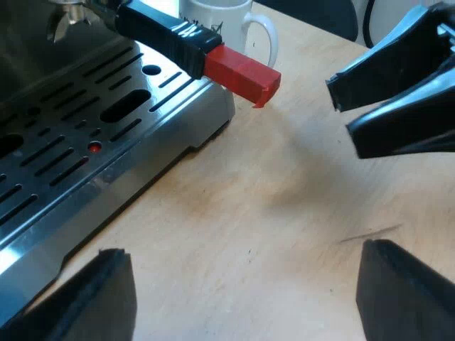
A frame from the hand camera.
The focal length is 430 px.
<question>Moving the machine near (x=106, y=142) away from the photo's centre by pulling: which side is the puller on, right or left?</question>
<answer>left</answer>
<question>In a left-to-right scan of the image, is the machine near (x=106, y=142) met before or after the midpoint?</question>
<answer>before</answer>
